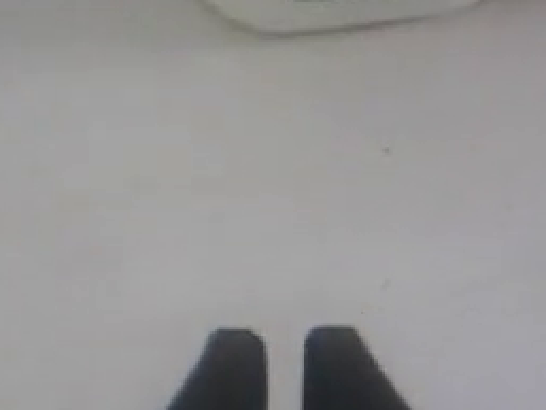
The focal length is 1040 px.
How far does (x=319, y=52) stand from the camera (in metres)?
0.494

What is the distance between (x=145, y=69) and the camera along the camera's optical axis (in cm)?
48.4

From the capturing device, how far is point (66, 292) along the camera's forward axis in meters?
0.420

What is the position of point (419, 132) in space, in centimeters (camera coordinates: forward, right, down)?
(47.0, 6.6, -3.3)

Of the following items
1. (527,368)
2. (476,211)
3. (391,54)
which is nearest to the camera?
(527,368)

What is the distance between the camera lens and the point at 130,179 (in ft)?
1.479

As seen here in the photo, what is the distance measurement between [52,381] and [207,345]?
6.0cm

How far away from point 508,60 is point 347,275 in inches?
5.62

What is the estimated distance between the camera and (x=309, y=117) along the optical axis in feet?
1.549

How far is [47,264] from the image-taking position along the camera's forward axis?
427 millimetres

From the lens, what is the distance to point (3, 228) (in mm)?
435

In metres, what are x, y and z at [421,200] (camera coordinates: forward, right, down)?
(0.450, 0.064, -0.002)

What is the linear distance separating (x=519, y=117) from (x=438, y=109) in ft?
0.121

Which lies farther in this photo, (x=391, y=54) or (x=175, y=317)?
(x=391, y=54)

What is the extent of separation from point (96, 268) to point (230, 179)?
70 millimetres

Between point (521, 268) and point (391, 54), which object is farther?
point (391, 54)

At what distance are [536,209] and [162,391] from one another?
0.581 feet

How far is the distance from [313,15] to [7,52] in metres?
0.143

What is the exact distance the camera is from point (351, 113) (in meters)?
0.474

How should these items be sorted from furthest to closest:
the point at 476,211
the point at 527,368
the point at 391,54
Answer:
1. the point at 391,54
2. the point at 476,211
3. the point at 527,368

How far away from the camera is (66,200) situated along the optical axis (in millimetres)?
444

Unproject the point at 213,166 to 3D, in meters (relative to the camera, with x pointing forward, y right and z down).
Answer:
(0.456, -0.026, -0.017)
